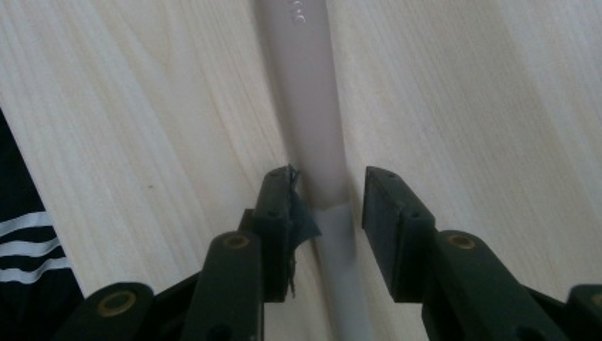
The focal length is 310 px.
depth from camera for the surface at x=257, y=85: approx. 13.1 cm
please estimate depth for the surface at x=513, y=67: approx. 13.4 cm
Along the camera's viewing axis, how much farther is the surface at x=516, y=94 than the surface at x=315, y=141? approx. 2.5 cm
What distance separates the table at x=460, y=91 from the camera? approx. 13.3 cm
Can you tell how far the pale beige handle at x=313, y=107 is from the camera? approx. 12.3 cm
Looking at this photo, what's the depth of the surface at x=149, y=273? approx. 12.7 cm
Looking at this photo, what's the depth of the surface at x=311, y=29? approx. 12.1 cm
